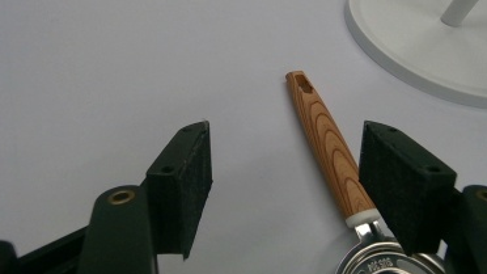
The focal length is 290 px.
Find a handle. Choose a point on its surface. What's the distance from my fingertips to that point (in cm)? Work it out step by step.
Where the fingertips would meet: pixel (281, 144), depth ~ 11.4 cm
Handle: pixel (333, 155), depth ~ 17.3 cm
Forward = object depth - fingertip depth = 17.3 - 11.4 = 5.9 cm
Right of the fingertips ~ 3.7 cm
Down from the fingertips ~ 1.0 cm
Total distance = sqrt(forward**2 + right**2 + down**2) = sqrt(5.9**2 + 3.7**2 + 1.0**2) = 7.0 cm
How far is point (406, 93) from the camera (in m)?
0.237
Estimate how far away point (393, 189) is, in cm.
8.3
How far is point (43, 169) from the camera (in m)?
0.173
